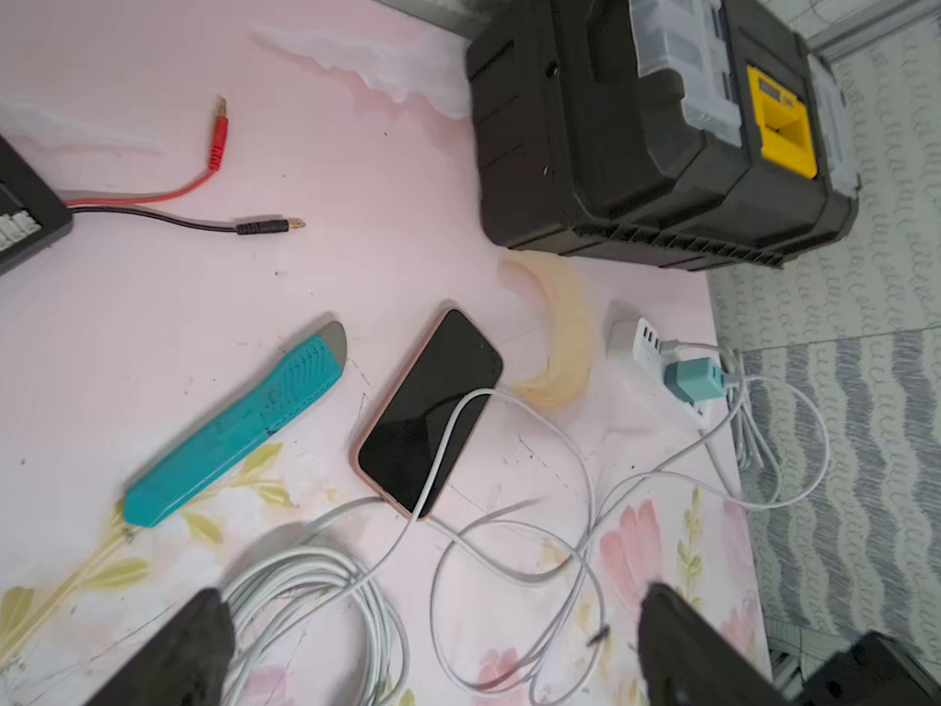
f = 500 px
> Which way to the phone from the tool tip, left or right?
right
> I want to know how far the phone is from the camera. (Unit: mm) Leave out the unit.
399
